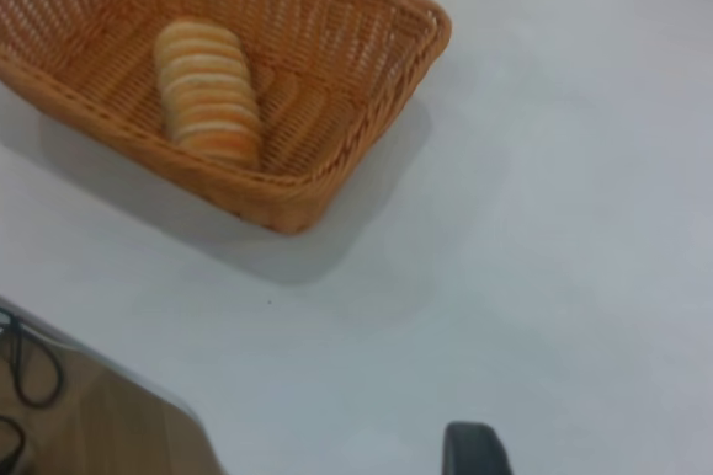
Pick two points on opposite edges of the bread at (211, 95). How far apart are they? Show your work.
Physical span ~ 6.1 cm
Edge pixels: (163, 105), (251, 87)
Span in the image = sqrt((251 - 163)**2 + (105 - 87)**2) = 90 px
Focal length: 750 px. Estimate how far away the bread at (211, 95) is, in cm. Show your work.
Distance = focal length * physical span / span in the image = 750 * 6.1 / 90 = 50.8 cm
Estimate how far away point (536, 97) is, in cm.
59.1
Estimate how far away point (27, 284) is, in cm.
48.4
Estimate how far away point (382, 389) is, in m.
0.459
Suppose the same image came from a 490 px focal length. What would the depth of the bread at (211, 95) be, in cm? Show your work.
Distance = focal length * physical span / span in the image = 490 * 6.1 / 90 = 33.2 cm
